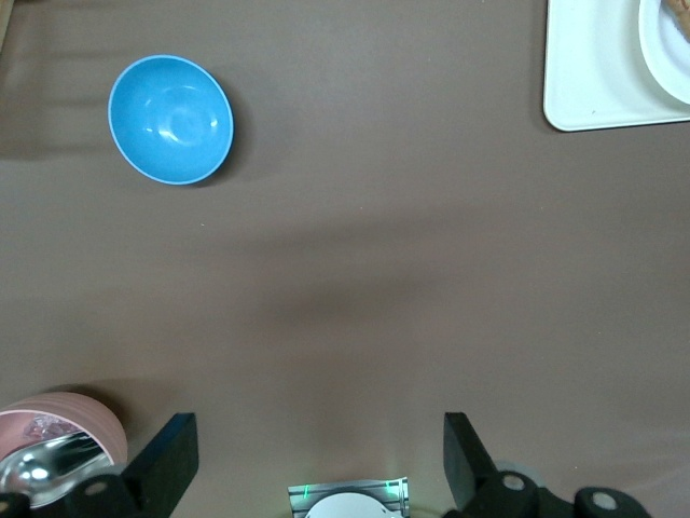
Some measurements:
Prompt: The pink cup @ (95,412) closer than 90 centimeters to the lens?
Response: Yes

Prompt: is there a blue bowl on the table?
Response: Yes, there's a blue bowl on the table.

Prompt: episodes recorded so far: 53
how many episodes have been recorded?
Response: 53 episodes have been recorded so far.

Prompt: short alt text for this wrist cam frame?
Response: Gripper above a mostly clear tabletop with dishes

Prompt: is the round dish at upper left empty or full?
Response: It's empty.

